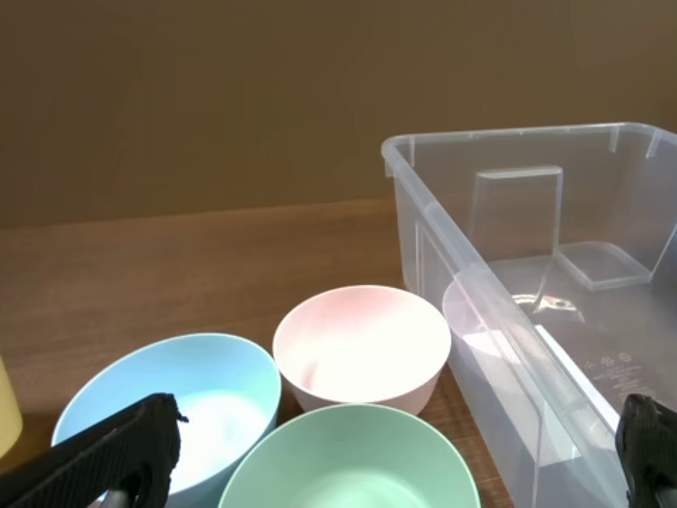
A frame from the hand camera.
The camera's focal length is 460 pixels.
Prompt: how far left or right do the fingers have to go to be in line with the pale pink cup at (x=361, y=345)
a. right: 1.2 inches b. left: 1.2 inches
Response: b.

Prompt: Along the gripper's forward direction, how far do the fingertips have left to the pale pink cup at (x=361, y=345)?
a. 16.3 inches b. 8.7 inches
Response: b.

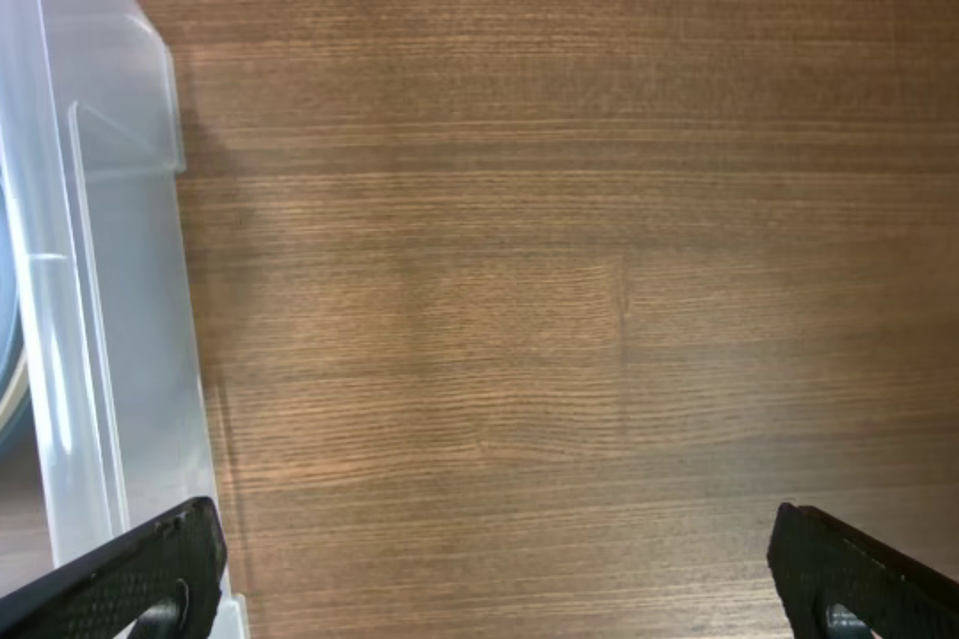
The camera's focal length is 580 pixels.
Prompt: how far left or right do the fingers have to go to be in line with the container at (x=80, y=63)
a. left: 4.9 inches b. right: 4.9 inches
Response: a.

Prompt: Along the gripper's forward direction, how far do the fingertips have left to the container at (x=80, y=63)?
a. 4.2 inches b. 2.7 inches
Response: a.

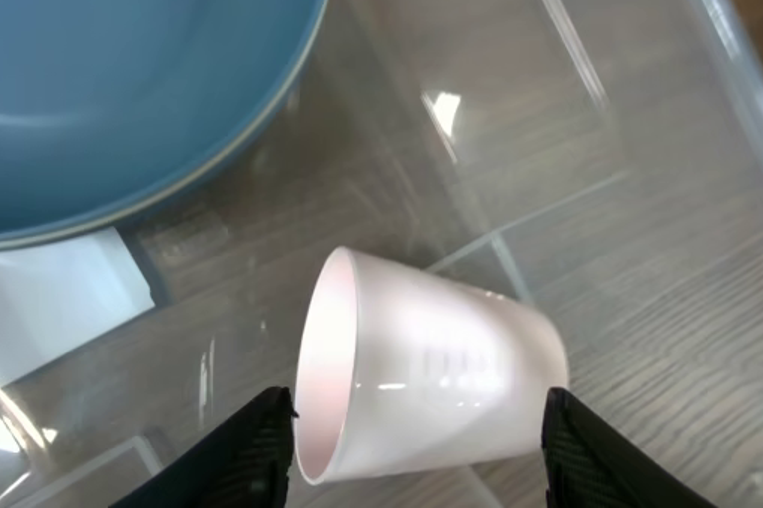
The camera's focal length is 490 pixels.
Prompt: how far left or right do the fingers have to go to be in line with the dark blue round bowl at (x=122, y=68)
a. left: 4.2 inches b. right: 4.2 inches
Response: a.

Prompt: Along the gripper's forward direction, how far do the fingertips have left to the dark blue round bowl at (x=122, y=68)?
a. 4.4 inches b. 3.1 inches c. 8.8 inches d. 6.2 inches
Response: a.

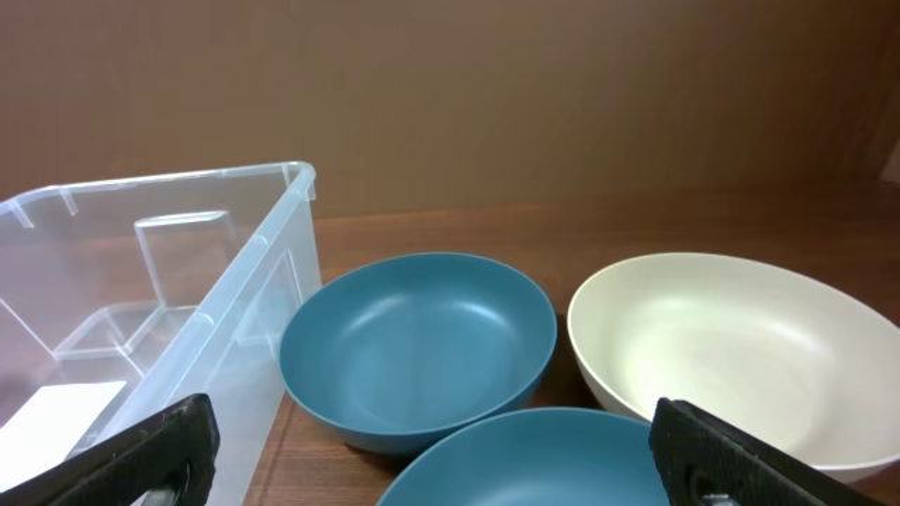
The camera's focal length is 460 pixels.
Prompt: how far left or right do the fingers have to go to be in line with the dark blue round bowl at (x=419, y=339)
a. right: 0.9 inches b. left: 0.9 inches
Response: b.

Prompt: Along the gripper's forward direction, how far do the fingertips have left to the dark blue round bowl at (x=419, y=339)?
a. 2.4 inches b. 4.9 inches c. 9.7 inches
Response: c.

